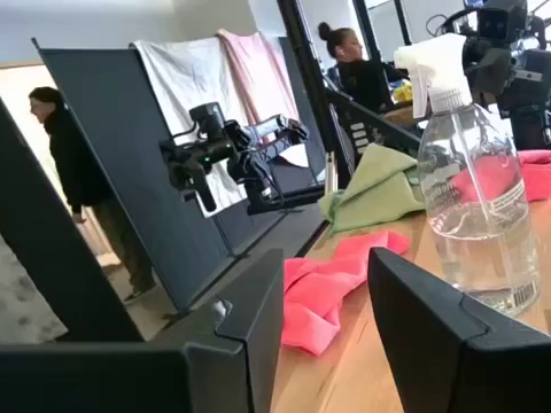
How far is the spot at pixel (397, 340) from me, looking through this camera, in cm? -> 8.4 cm
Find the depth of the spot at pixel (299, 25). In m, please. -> 0.741 m
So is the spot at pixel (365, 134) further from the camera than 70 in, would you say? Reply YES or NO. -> NO
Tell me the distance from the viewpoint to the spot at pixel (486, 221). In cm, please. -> 30.4 cm
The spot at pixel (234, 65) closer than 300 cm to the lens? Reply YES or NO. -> NO
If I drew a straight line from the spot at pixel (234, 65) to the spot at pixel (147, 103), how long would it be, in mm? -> 1042 mm
